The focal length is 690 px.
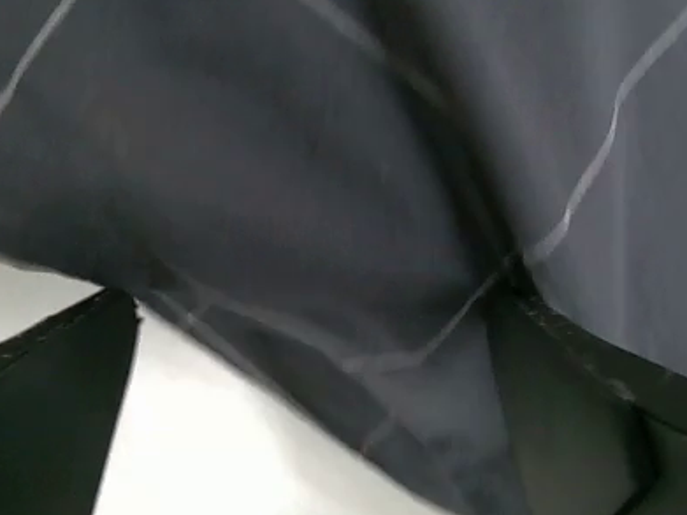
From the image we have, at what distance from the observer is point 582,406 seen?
0.097 metres

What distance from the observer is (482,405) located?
162 mm

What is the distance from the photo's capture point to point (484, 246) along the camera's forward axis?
145mm

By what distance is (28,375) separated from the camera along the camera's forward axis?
10.2cm

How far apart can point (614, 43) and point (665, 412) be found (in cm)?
9.7

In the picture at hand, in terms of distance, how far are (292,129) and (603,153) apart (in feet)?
0.224

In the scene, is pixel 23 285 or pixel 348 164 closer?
pixel 348 164

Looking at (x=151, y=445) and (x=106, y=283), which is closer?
(x=106, y=283)

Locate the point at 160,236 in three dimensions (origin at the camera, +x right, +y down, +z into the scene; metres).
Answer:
(-0.036, -0.004, 0.136)

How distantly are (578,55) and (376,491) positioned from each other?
180 mm

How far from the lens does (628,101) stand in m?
0.154

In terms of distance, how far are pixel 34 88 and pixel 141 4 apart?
26mm

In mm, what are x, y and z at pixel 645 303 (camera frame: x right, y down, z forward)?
(73, 11, 167)

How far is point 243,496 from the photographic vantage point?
0.238 m

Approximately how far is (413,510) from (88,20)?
0.711ft

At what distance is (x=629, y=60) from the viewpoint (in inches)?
5.99

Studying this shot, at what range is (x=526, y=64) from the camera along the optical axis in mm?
134

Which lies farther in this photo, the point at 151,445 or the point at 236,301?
the point at 151,445

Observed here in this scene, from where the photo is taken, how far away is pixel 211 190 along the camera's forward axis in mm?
135

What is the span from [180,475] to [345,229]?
127 mm

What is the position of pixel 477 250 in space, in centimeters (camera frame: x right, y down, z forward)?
(2.8, -0.2, 14.5)
